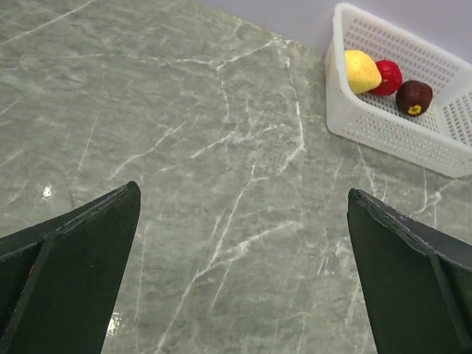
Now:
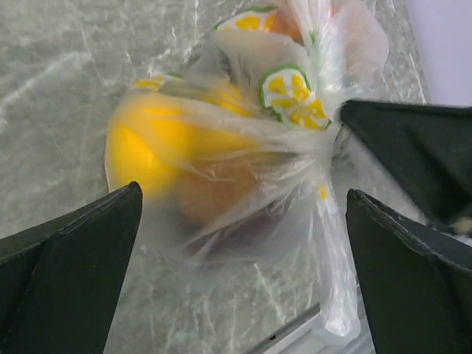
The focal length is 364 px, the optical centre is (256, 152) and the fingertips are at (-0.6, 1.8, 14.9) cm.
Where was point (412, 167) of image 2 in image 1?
out of view
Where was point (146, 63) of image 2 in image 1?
[336, 239]
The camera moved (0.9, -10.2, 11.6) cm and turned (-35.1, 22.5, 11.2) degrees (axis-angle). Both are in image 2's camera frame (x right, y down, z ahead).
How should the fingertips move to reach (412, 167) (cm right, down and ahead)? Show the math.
Same point in image 1: out of view, so can't triangulate
Depth ~ 18.3 cm
Right of the camera = (x - centre x) * depth / focal length = (412 - 256) * 18.3 / 364 = 7.8 cm
Down from the camera = (y - centre y) * depth / focal length = (167 - 152) * 18.3 / 364 = 0.8 cm
Offset = (right, down, depth) - fingertips = (7.8, 0.8, 18.3) - (-0.6, 1.8, 14.9) = (8.4, -1.0, 3.4) cm
Between the fingers? no
